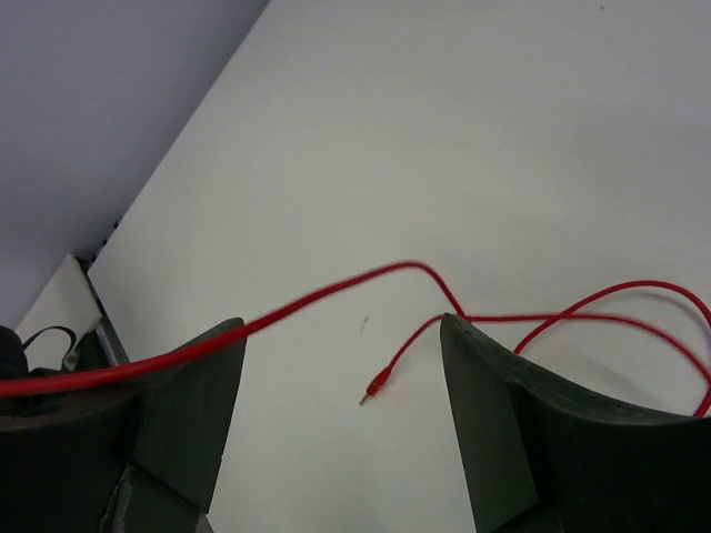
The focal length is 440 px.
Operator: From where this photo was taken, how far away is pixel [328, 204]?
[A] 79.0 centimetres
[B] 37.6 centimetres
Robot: B
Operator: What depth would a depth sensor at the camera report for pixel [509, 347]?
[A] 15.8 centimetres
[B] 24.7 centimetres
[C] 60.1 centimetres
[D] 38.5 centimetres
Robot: B
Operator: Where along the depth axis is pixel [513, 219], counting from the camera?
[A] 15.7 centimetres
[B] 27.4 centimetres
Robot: B
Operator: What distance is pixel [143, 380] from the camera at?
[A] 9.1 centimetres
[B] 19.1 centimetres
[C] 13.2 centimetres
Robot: A
